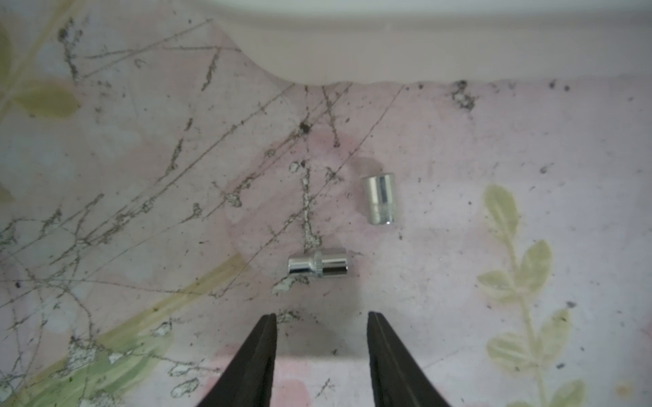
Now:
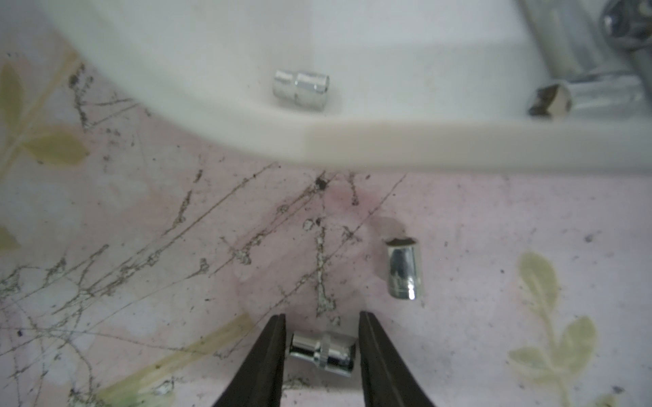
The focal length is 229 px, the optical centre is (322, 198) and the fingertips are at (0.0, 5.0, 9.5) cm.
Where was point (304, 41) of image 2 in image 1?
out of view
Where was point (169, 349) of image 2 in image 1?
[166, 291]
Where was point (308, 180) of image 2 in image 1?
[293, 125]
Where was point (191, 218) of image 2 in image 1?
[183, 165]
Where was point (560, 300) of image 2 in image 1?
[520, 226]
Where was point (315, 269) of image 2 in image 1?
[302, 208]
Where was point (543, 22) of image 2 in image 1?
out of view
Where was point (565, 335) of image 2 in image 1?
[525, 258]
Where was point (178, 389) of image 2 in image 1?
[176, 330]
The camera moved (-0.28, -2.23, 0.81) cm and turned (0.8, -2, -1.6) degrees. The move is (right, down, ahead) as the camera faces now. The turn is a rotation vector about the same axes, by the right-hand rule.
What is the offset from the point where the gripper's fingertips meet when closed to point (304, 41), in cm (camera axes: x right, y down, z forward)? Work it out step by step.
In image 1: out of view, so can't triangulate
Depth ≈ 8.4 cm
Right of the camera ≈ -0.6 cm
Down from the camera ≈ -5.4 cm
From the fingertips = (right, down, depth) - fingertips = (-0.6, -5.4, 8.4) - (0.0, 5.0, 9.5) = (-0.6, -10.4, -1.1) cm
Between the fingers? no
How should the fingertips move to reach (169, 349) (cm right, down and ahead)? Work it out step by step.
In image 1: (166, 291)
Lens distortion: small
Without the rotation = (166, 291) rotated by (-0.8, 2, 1.6) degrees = (174, 288)
Disparity in y = 288 - 349 = -61 px
Pixels from centre = 288 - 198 = 90 px
Depth = (focal length * move down - pixels from centre * move ahead) / disparity = (229 * (-2.23) - 90 * 0.81) / (-61) = (-510.67 - 72.9) / (-61) = -583.57 / (-61) = 9.6 cm
Right of the camera ≈ -6.4 cm
Down from the camera ≈ 5.9 cm
From the fingertips = (right, down, depth) - fingertips = (-6.4, 5.9, 9.6) - (0.0, 5.0, 9.5) = (-6.4, 0.9, 0.1) cm
Between the fingers? no
